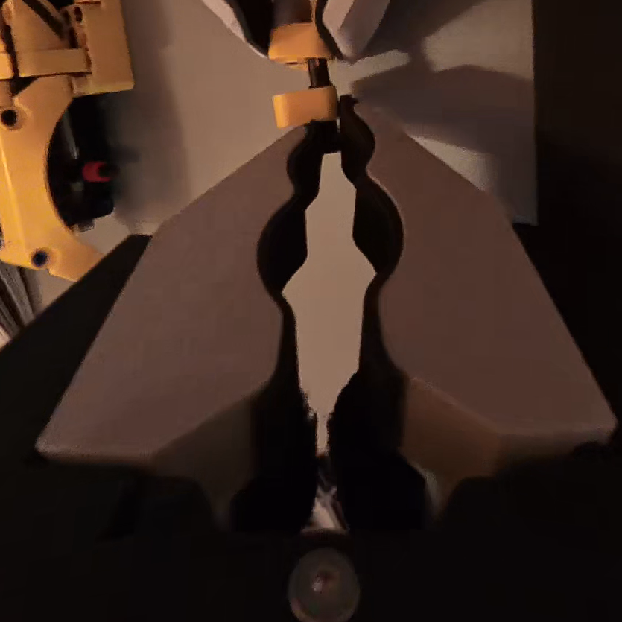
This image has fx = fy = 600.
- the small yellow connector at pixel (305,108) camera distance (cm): 13.2
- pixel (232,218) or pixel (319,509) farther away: pixel (319,509)
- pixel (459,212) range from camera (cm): 9.6
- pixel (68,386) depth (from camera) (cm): 7.6
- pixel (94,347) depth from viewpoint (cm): 8.0
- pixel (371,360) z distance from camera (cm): 8.1
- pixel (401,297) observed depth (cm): 8.4
